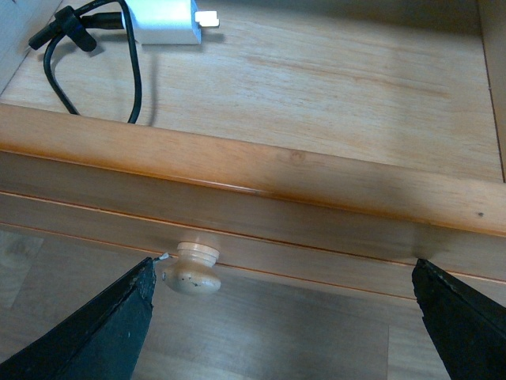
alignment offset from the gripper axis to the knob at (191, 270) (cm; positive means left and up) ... (2.9, -0.6)
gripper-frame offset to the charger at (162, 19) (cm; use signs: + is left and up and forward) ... (6.4, 6.7, 14.2)
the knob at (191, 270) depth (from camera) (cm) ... 10.7
